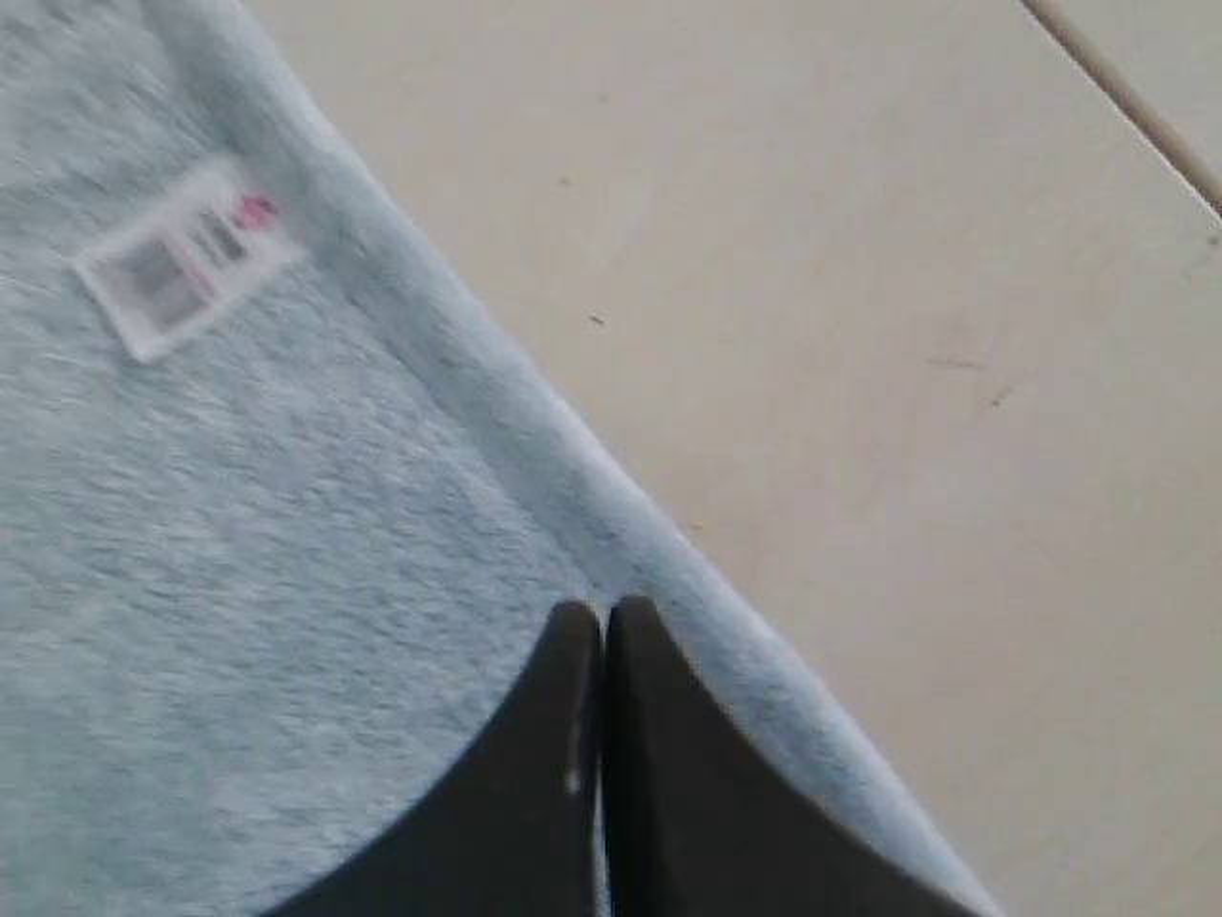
Q1. What's your best estimate of how long the white label at pixel (188, 256) is? Roughly is fine.
A1. Approximately 5 cm

Q2. distance camera the white label at pixel (188, 256)
Roughly is fine.
A2. Approximately 25 cm

